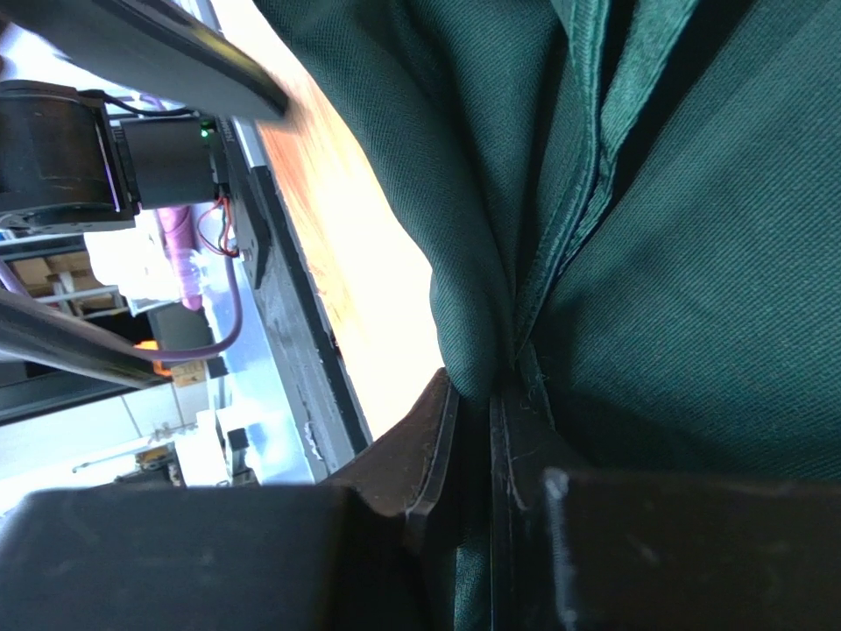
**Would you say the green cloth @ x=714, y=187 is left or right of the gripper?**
Right

